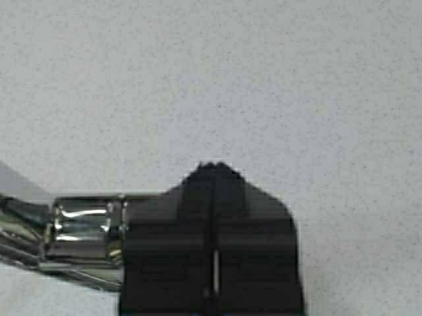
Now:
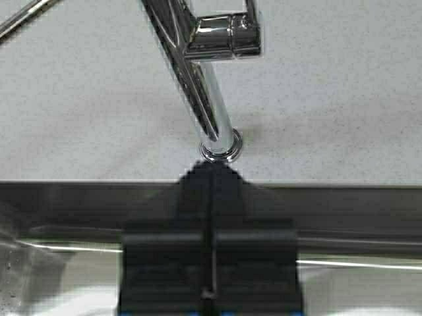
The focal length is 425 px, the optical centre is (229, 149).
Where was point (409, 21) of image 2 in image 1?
[410, 92]
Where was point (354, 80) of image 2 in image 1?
[338, 181]
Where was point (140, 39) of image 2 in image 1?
[55, 98]
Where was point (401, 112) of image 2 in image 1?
[402, 237]
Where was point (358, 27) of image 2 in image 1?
[344, 97]
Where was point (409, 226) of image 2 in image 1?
out of view
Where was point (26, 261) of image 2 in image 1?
out of view
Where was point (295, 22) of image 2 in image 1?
[260, 84]
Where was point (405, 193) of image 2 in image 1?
out of view
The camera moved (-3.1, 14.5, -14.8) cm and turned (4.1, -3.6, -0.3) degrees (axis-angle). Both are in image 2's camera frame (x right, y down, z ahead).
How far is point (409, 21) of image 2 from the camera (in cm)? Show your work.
In image 1: (410, 92)
Lens distortion: small
With the camera's turn undone = (410, 92) rotated by (-4.1, 3.6, 0.3) degrees = (441, 123)
Disparity in y = 123 - 21 = 102 px
Pixels from centre = 123 - 149 = -26 px
Depth = (focal length · move down - pixels from centre · move ahead) / disparity = (425 · 14.5 - (-26) · (-14.8)) / 102 = (6162.5 - 384.8) / 102 = 5777.7 / 102 = 56.6 cm
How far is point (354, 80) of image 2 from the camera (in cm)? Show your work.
In image 1: (338, 181)
Lens distortion: small
With the camera's turn undone = (338, 181) rotated by (-4.1, 3.6, 0.3) degrees = (368, 213)
Disparity in y = 213 - 80 = 133 px
Pixels from centre = 213 - 149 = 64 px
Depth = (focal length · move down - pixels from centre · move ahead) / disparity = (425 · 14.5 - 64 · (-14.8)) / 133 = (6162.5 - (-947.2)) / 133 = 7109.7 / 133 = 53.5 cm
